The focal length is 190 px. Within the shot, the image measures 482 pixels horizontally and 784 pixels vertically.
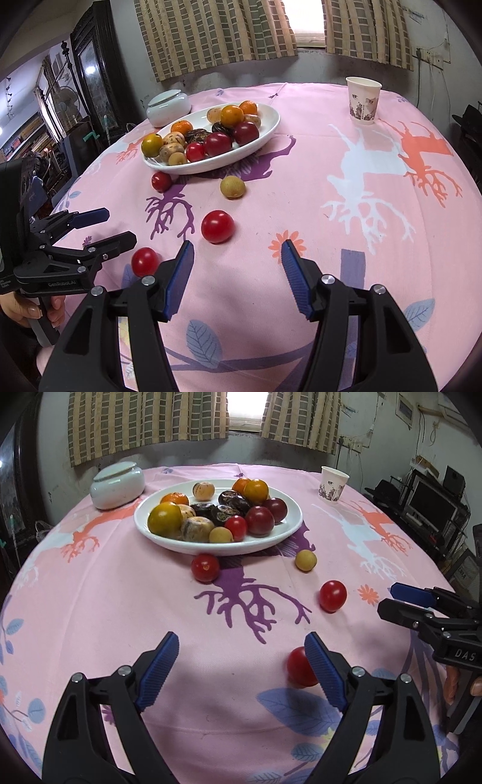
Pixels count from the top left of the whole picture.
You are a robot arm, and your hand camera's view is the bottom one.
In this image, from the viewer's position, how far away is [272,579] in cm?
20.0

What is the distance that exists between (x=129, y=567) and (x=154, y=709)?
0.526ft

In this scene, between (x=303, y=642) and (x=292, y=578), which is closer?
(x=303, y=642)

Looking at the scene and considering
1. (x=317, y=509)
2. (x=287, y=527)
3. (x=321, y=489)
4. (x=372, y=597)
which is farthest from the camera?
(x=321, y=489)

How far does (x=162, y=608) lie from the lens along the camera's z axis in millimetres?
163

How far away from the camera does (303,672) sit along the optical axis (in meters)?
0.115

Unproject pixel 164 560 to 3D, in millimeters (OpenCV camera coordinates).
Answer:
(-91, -27, 205)

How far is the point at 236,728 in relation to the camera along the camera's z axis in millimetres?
101

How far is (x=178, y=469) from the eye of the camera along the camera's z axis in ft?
1.527

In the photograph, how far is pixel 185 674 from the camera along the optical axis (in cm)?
12.6

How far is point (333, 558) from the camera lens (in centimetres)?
23.8

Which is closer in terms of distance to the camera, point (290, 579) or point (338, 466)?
point (290, 579)

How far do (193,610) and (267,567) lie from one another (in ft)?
0.318

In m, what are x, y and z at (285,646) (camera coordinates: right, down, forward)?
(0.039, 0.054, 0.149)

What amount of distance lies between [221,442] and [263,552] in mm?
920

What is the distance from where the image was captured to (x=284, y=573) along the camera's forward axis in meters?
0.207

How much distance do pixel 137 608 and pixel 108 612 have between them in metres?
0.034

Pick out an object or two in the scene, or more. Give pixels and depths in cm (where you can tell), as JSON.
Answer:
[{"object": "paper cup", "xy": [333, 484], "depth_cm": 34.6}, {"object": "white plate", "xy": [281, 527]}, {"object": "tan round fruit", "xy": [305, 561], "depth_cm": 20.3}, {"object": "red tomato", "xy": [205, 567], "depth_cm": 17.6}, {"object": "pale lidded jar", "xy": [117, 485], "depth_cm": 27.8}]
